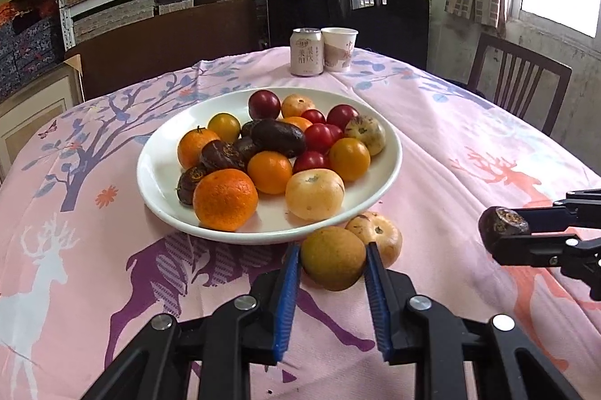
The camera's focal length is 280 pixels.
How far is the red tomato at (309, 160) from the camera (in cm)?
24.5
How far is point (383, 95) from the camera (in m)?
0.421
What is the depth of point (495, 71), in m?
1.252
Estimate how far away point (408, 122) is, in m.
0.355
